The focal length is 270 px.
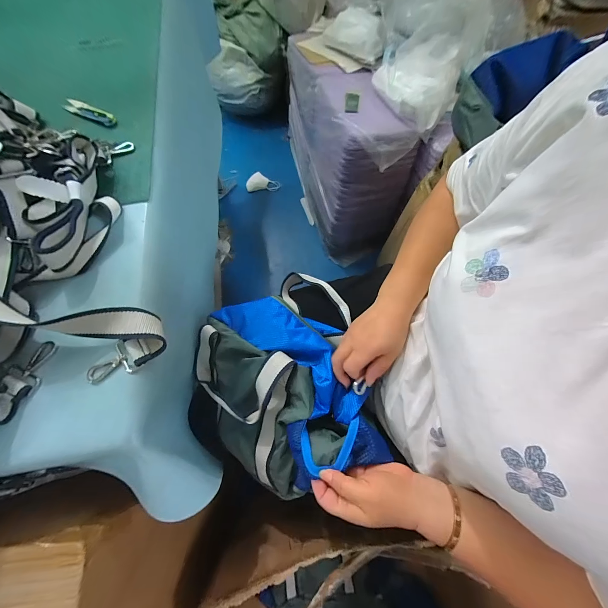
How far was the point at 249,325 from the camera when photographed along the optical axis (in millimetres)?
452

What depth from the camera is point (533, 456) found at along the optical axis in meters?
0.178

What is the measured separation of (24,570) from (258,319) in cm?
37.5

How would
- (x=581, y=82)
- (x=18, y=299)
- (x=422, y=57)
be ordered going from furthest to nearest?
(x=422, y=57), (x=18, y=299), (x=581, y=82)

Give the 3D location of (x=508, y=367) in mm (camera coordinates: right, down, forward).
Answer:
(151, 47, 197)

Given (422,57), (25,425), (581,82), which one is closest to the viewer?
(581,82)

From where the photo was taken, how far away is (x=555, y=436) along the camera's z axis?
0.172m

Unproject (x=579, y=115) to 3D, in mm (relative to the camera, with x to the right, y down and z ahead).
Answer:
(185, -126, 178)

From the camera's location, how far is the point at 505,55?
17.65 inches

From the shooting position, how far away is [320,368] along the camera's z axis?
1.306 ft

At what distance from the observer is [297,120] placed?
1099 millimetres

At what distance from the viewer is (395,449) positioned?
0.403 m

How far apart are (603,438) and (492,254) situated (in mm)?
135

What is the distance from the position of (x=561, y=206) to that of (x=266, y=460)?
44.9 cm

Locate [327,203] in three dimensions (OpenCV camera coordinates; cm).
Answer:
(9.0, -38.1, 101.2)

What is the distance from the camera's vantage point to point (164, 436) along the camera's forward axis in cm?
36.9

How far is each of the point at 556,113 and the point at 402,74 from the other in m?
0.786

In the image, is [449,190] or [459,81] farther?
[459,81]

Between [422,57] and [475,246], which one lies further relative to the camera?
[422,57]

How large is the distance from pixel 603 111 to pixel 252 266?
3.537 feet

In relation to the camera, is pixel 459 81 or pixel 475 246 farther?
pixel 459 81

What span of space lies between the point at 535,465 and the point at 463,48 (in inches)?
40.37

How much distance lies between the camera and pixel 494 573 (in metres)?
0.262
